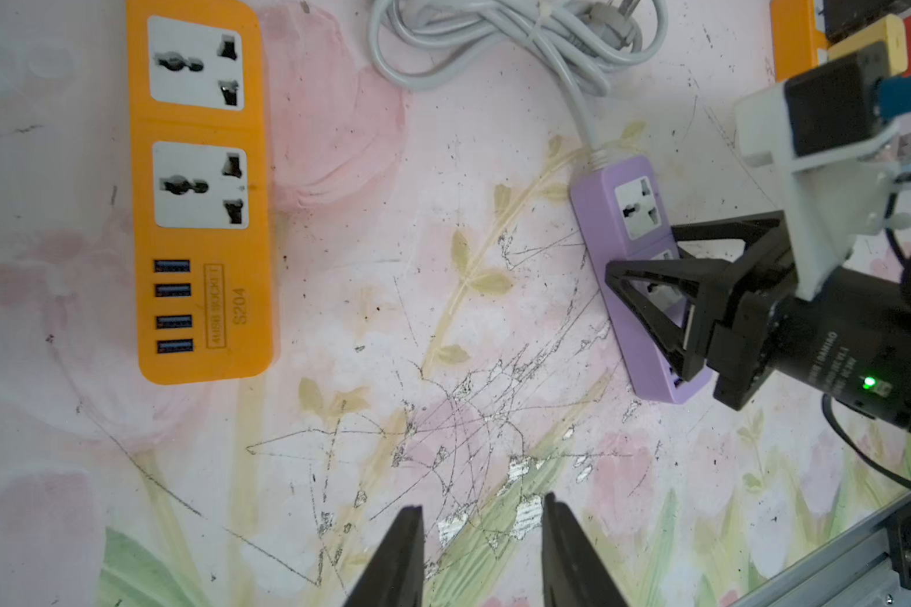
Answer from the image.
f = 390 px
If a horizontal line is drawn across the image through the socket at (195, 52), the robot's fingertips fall below it.
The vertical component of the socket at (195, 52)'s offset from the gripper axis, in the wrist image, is 10 centimeters up.
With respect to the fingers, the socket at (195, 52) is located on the left.
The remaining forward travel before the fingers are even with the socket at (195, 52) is 14 centimeters.
